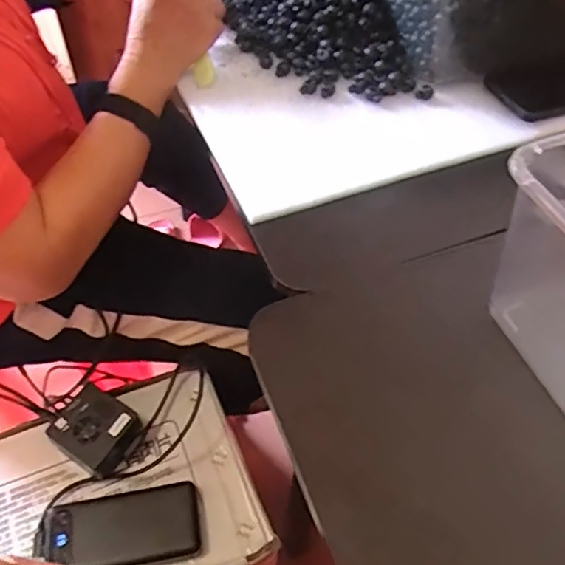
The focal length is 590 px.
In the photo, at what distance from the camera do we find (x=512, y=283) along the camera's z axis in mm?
466

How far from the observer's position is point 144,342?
2.283 feet

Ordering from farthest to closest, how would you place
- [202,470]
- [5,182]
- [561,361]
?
1. [202,470]
2. [5,182]
3. [561,361]

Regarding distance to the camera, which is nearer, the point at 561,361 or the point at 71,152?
the point at 561,361

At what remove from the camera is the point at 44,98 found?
1.999 feet

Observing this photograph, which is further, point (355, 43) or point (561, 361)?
point (355, 43)

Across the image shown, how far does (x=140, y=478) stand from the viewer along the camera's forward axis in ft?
2.217

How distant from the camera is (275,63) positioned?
63.2 centimetres

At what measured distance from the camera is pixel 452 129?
58.1 centimetres

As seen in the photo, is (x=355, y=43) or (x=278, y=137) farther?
(x=355, y=43)

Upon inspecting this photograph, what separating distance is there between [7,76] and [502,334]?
49.3cm

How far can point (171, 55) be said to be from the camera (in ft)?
1.958

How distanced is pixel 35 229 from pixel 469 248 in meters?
0.372

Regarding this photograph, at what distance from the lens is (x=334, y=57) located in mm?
621

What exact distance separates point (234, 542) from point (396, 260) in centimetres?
36.0

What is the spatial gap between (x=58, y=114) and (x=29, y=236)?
0.208m

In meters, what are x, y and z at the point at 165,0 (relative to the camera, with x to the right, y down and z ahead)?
(-0.120, -0.289, 0.580)

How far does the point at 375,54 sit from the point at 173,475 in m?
0.520

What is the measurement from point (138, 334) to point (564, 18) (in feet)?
1.881

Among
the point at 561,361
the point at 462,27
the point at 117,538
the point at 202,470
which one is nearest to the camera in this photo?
the point at 561,361

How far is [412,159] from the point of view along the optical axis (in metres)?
0.557

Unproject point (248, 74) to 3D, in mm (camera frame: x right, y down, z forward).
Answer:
(-37, -227, 626)

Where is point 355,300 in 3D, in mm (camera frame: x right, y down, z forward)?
(58, 14, 466)
